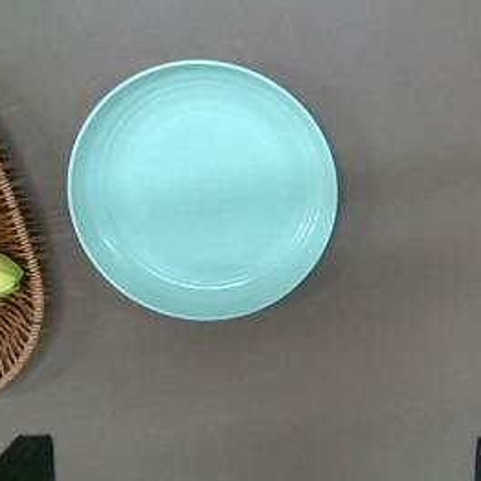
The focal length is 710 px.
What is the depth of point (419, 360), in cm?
58.6
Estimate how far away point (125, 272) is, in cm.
54.4
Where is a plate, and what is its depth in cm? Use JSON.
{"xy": [202, 184], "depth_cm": 54.4}
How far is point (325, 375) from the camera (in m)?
0.587
